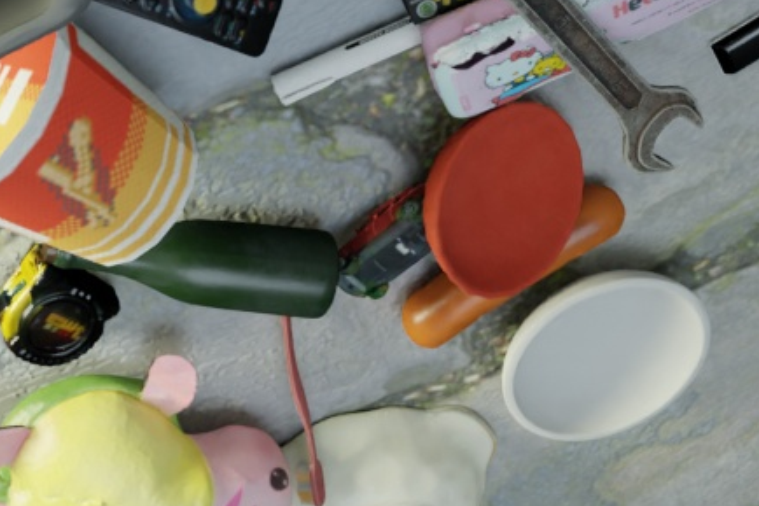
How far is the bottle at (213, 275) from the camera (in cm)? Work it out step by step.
Opposite edges: (50, 252), (338, 284)
Physical size ≈ 17.3 cm
Size in the image = √((338 - 50)² + (284 - 252)²) = 290 px
Focal length ≈ 1600 px
Distance from the camera = focal length · physical size / size in the image = 1600 · 17.3 / 290 = 95.4 cm
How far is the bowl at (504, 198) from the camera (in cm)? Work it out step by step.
Opposite edges: (511, 103), (511, 296)
Physical size ≈ 11.7 cm
Size in the image = 296 - 103 = 193 px
Distance from the camera = focal length · physical size / size in the image = 1600 · 11.7 / 193 = 97.0 cm
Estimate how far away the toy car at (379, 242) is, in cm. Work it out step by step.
Opposite edges: (338, 286), (423, 212)
Physical size ≈ 7.0 cm
Size in the image = √((423 - 338)² + (286 - 212)²) = 113 px
Distance from the camera = focal length · physical size / size in the image = 1600 · 7.0 / 113 = 99.1 cm
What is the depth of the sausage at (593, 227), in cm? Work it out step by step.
Opposite edges: (404, 331), (619, 196)
Physical size ≈ 16.4 cm
Size in the image = √((619 - 404)² + (331 - 196)²) = 254 px
Distance from the camera = focal length · physical size / size in the image = 1600 · 16.4 / 254 = 103.3 cm
